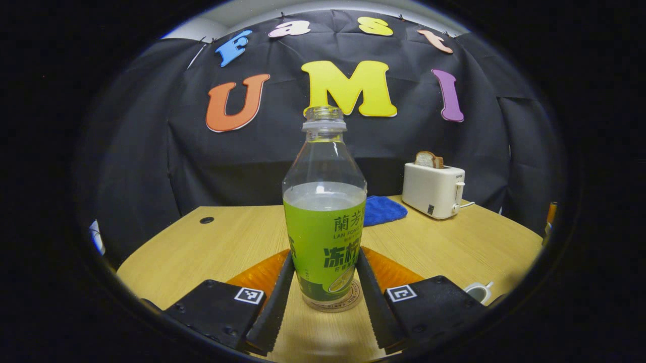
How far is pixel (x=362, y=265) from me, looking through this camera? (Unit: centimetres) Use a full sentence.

From the look of it, pixel (x=362, y=265) is 11.3 cm from the camera.

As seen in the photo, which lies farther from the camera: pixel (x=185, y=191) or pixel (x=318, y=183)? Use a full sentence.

Of pixel (x=185, y=191) and pixel (x=318, y=183), the more remote from the camera is pixel (x=185, y=191).

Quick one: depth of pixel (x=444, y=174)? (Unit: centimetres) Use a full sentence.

Pixel (x=444, y=174) is at a depth of 31.3 cm.

